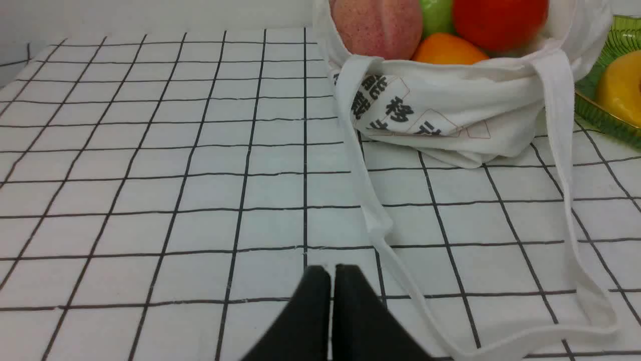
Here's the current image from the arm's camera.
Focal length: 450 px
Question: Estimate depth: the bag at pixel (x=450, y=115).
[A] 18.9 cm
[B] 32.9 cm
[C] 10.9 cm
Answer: B

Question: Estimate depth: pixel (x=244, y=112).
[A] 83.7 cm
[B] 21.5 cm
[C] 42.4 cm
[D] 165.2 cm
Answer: C

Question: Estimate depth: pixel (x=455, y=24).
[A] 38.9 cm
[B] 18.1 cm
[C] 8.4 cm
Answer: A

